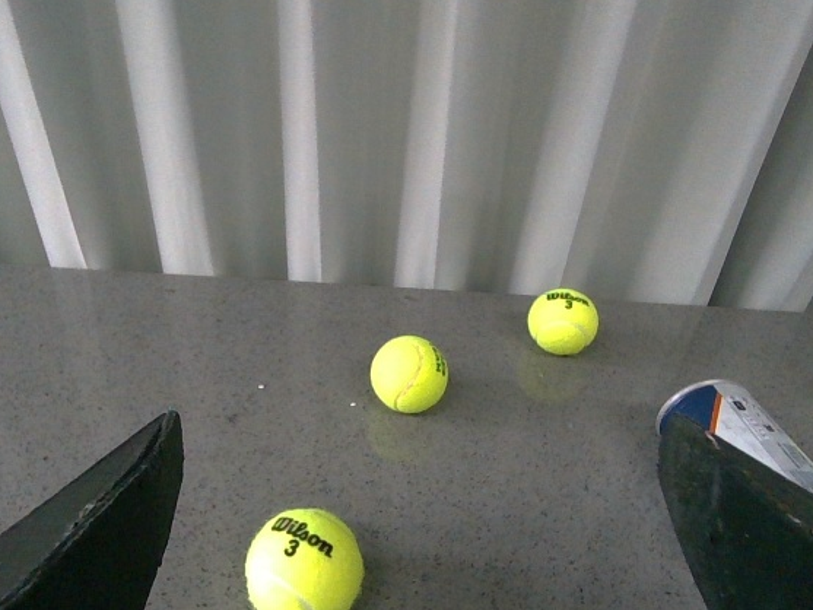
Still short of the can at (721, 407) after the jaws advance 100 millimeters straight ahead?
A: No B: Yes

B

The can at (721, 407): left or right of the hand?
A: right B: left

A

